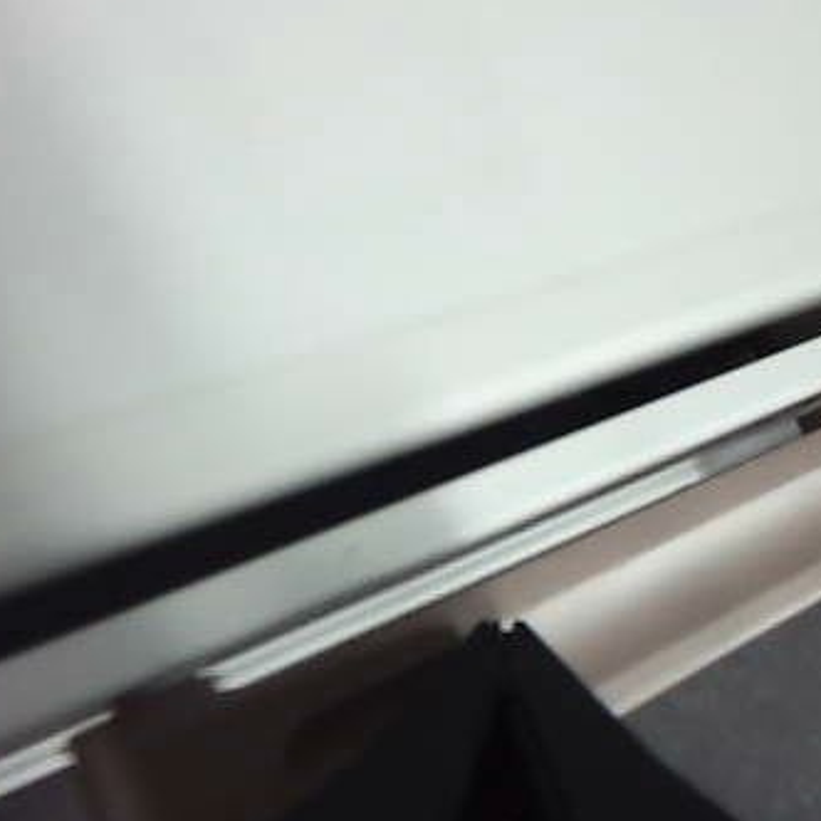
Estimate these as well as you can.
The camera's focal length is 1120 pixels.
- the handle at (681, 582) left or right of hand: right
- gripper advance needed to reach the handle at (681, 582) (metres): 0.027
